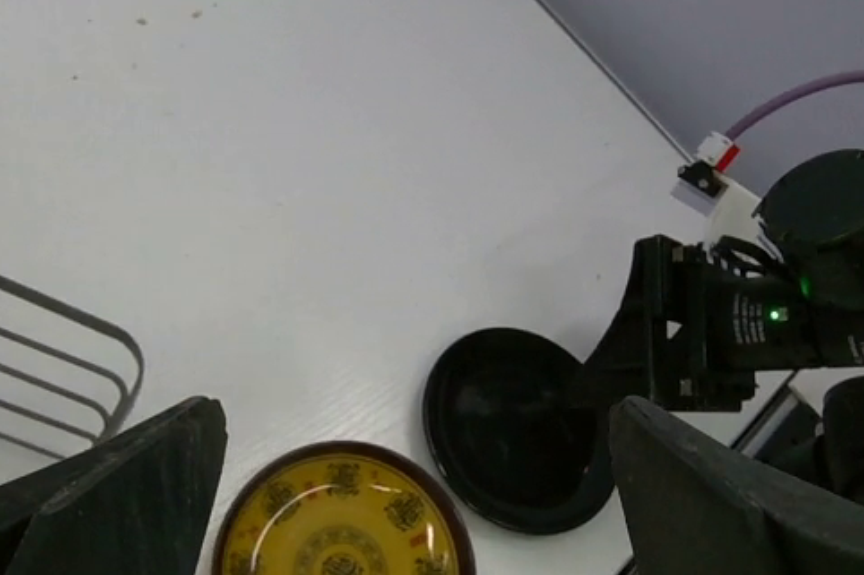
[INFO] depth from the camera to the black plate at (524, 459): 47.4 cm
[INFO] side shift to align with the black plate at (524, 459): right: 6.0 cm
